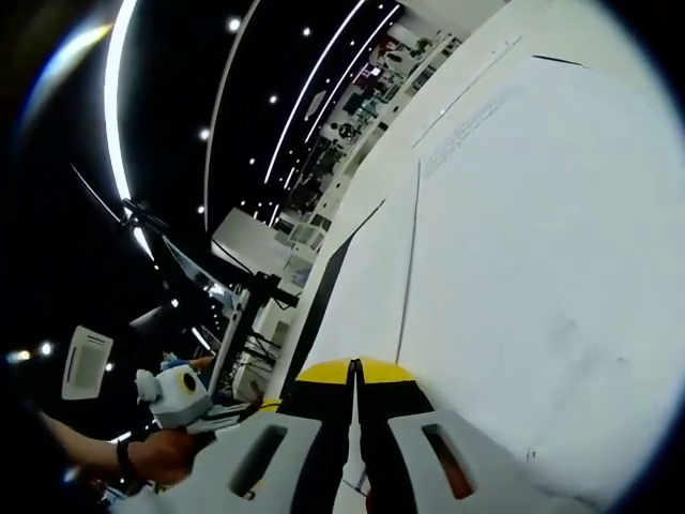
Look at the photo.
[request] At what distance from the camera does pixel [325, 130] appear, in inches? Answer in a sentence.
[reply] Pixel [325, 130] sits 201.1 in from the camera.
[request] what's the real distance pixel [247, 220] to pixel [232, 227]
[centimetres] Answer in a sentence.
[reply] Pixel [247, 220] and pixel [232, 227] are 38.7 cm apart.
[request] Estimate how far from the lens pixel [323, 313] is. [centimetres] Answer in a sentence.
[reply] The range from the camera to pixel [323, 313] is 31.7 cm.
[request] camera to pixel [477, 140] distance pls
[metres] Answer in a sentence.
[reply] From where the picture was taken, pixel [477, 140] is about 0.134 m away.
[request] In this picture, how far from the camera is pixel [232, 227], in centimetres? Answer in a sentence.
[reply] From the lens, pixel [232, 227] is about 435.7 cm away.
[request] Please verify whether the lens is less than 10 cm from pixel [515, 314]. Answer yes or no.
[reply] yes
